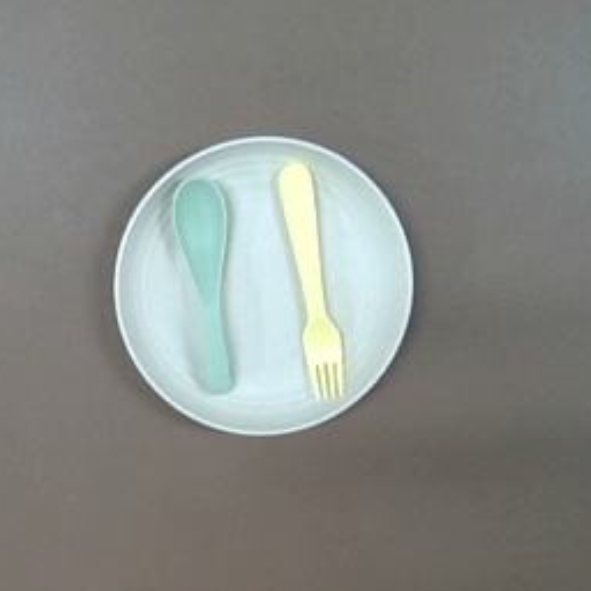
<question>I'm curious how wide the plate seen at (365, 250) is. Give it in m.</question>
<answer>Looks like 0.204 m.</answer>
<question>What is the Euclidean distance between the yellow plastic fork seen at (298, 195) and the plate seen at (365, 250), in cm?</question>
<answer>Around 6.0 cm, point to point.</answer>
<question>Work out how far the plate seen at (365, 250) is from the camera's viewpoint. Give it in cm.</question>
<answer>It's roughly 61.2 cm from the lens.</answer>
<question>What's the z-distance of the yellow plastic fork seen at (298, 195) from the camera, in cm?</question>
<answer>59.9 cm, roughly.</answer>
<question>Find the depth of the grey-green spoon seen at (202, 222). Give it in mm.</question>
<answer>The camera is 603 mm from the grey-green spoon seen at (202, 222).</answer>
